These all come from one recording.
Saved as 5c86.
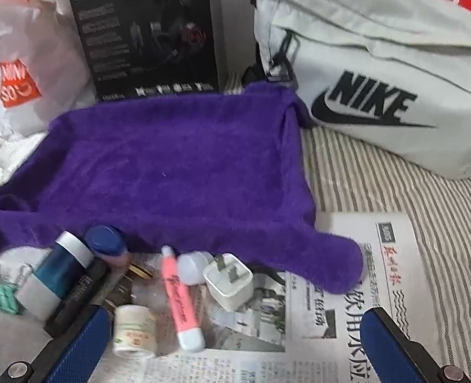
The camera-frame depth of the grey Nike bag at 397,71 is 24.6 cm.
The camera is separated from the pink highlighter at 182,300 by 19.2 cm.
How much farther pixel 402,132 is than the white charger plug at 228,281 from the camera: 8.9 cm.
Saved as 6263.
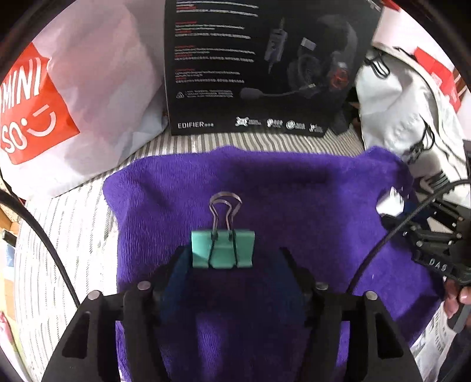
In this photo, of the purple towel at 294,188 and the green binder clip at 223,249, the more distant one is the purple towel.
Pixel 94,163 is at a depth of 12.4 cm.
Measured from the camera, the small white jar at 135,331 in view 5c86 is 16.2 cm away.
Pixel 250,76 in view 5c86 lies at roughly 44.3 cm from the camera.
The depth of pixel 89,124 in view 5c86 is 38.0 cm.
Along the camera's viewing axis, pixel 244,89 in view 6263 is 15.2 cm out.
